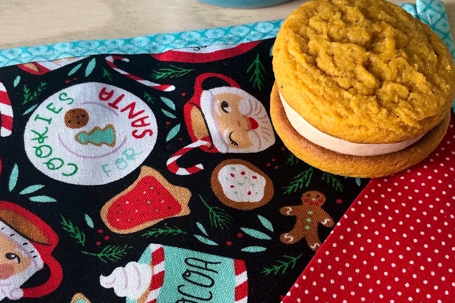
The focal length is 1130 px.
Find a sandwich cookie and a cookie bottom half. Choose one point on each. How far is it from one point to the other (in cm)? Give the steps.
Sandwich cookie: pixel (360, 86), depth: about 31.8 cm
Cookie bottom half: pixel (352, 161), depth: about 33.4 cm
Difference across the image: about 2.0 cm
Depth difference = 33.4 - 31.8 = 1.6 cm
Distance = sqrt(difference across the image^2 + depth difference^2) = sqrt(2.0^2 + 1.6^2) = 2.6 cm
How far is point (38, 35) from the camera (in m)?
0.38
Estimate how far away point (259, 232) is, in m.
0.33
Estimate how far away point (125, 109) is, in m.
0.35
